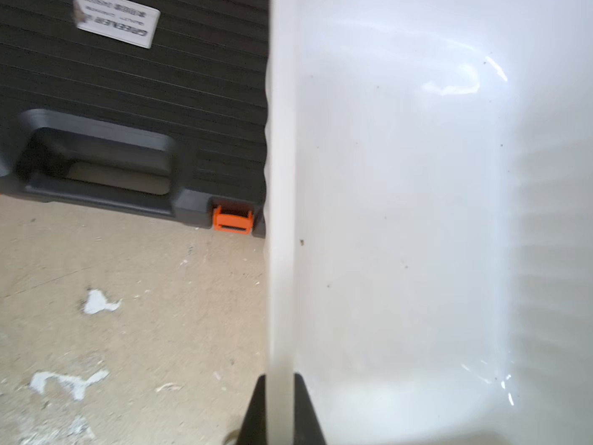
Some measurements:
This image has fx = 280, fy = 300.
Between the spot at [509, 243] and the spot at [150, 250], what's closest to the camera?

The spot at [509, 243].

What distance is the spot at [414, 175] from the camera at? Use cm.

14.3 centimeters.

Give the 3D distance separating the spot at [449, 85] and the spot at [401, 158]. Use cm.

4.3 centimeters.

